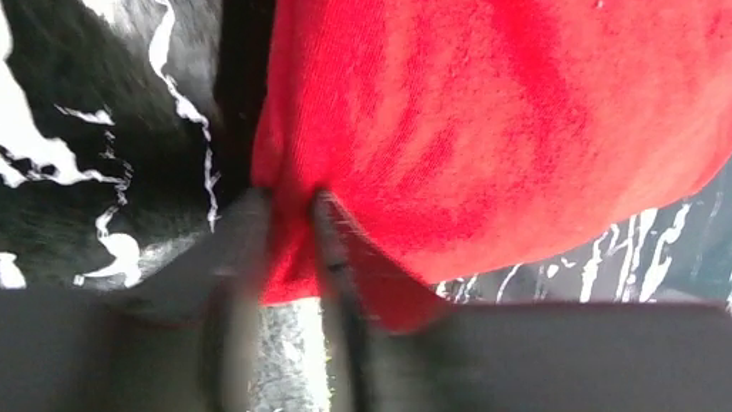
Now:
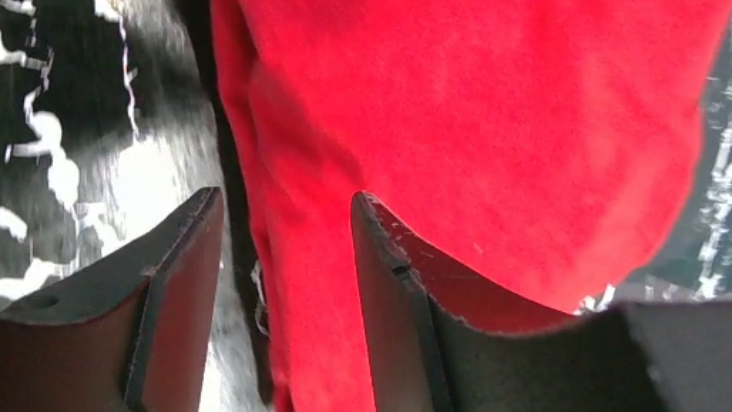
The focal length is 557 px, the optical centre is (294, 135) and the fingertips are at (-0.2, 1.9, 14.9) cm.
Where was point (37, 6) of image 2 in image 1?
[114, 115]
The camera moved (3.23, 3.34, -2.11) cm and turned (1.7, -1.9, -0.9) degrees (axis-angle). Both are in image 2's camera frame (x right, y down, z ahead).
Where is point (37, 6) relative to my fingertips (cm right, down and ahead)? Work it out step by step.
Same point in image 1: (114, 115)
Lens distortion: small
With the camera's turn undone = (114, 115) rotated by (-1.7, 1.9, 0.9) degrees = (135, 129)
Shift in y = 129 − 6 = 123 px
Pixels from centre = 129 − 135 = -6 px
Depth = (focal length × move down − pixels from centre × move ahead) ÷ shift = (557 × 3.34 − (-6) × (-2.11)) ÷ 123 = (1860.38 − 12.66) ÷ 123 = 1847.72 ÷ 123 = 15.0 cm
Right of the camera = (x − centre x) × depth ÷ focal length = (37 − 294) × 15.0 ÷ 557 = -6.9 cm
Down from the camera = (y − centre y) × depth ÷ focal length = (6 − 135) × 15.0 ÷ 557 = -3.5 cm
From the fingertips = (right, down, depth) − fingertips = (-6.9, -3.5, 15.0) − (-0.2, 1.9, 14.9) = (-6.7, -5.4, 0.1) cm
Between the fingers? no
